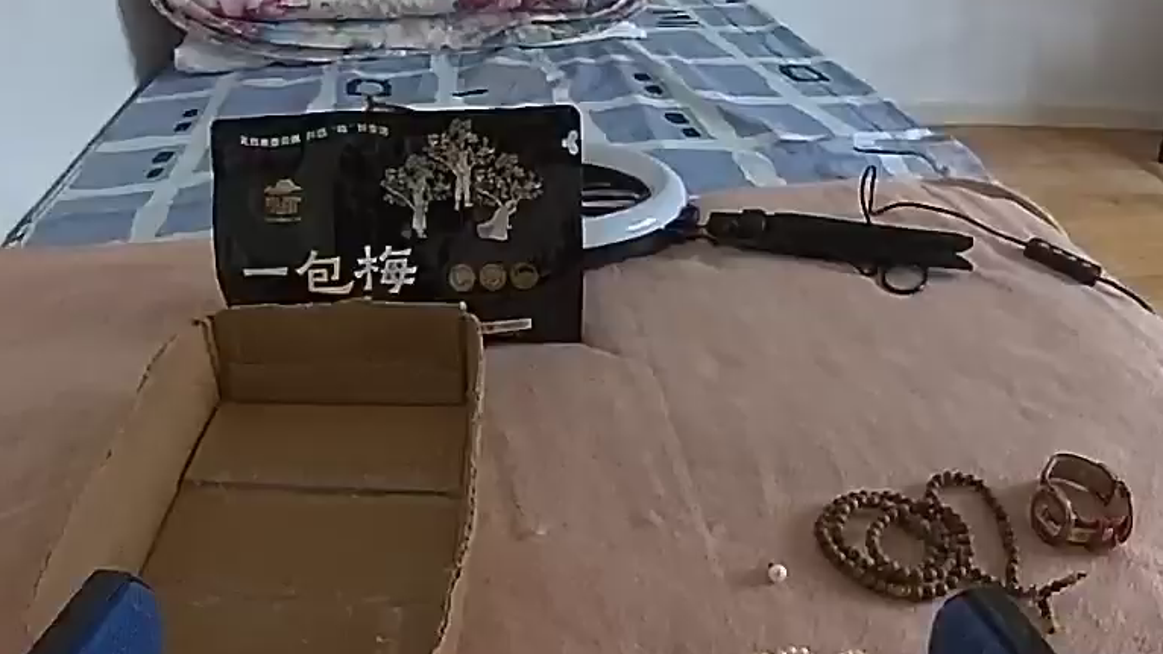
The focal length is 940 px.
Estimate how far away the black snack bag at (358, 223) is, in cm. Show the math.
True size: about 23.5 cm
Endpoints: (213, 223), (580, 223)
Apparent size = 580 - 213 = 367 px
Depth = focal length * true size / apparent size = 940 * 23.5 / 367 = 60.2 cm
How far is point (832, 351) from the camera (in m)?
0.594
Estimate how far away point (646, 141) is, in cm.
97.8
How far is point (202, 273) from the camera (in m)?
0.699
